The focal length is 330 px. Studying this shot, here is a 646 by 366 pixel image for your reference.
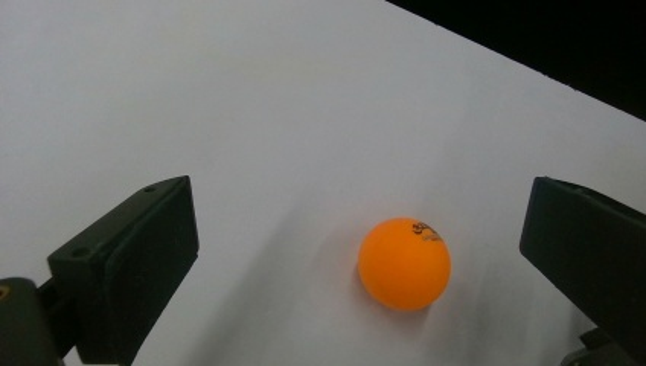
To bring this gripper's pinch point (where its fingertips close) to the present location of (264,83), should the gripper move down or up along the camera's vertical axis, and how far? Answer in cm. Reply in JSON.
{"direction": "up", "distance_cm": 6.6}

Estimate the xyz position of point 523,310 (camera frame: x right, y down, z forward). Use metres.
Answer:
(0.103, 0.065, 0.169)

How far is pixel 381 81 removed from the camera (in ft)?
0.758

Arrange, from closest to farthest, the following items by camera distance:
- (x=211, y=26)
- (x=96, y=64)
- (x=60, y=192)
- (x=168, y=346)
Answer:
(x=168, y=346), (x=60, y=192), (x=96, y=64), (x=211, y=26)

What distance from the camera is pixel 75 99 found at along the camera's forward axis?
182 millimetres

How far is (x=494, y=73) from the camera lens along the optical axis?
0.839 feet

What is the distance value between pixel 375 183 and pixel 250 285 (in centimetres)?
8.8

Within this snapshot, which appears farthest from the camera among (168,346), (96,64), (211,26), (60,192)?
(211,26)

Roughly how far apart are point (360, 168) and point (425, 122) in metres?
0.062

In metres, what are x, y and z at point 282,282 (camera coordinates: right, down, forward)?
(-0.019, 0.047, 0.155)

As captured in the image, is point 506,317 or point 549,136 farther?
point 549,136

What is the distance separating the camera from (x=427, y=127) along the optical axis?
0.218 m

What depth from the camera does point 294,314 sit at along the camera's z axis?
149mm

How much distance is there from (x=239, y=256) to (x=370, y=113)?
0.122 m

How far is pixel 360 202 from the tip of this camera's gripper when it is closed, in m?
0.072

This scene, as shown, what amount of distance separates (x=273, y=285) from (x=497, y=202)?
14.1cm

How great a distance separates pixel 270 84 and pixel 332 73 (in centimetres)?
4.4

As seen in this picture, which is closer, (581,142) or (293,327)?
(293,327)

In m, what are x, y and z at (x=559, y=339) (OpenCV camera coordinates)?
(0.119, 0.078, 0.165)

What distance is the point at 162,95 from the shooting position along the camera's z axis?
194mm

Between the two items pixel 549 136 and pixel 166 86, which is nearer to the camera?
pixel 166 86

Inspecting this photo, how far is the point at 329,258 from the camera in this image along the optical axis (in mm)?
164

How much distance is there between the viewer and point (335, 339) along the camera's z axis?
147 millimetres

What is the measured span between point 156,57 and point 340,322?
191 mm

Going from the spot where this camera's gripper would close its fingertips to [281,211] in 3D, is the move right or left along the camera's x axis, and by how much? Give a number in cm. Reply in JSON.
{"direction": "left", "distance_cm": 3.2}

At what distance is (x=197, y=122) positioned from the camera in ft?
0.620

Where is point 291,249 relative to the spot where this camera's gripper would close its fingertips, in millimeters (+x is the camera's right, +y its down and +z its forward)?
(-25, 31, 51)
